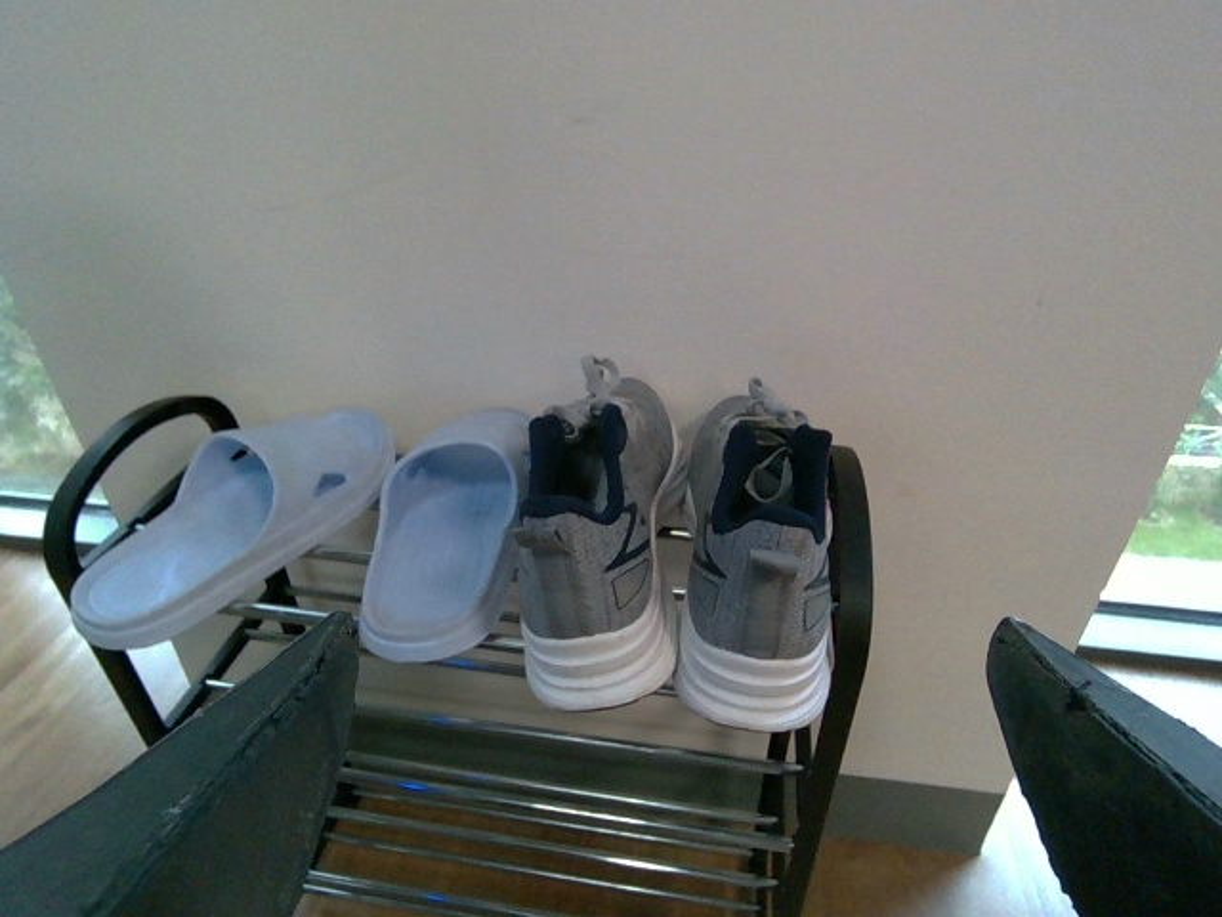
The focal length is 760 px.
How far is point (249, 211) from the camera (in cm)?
56.8
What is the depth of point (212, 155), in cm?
55.3
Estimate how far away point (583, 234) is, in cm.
53.0
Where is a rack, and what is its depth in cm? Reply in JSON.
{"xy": [422, 851], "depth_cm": 81.8}
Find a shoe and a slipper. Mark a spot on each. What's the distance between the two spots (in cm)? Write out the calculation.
Shoe: at (753, 669), depth ≈ 38.4 cm
Slipper: at (308, 488), depth ≈ 51.0 cm
Gap across the image ≈ 28.9 cm
Depth gap = 51.0 - 38.4 = 12.6 cm
Distance = √(gap across the image² + depth gap²) = √(28.9² + 12.6²) = 31.5 cm
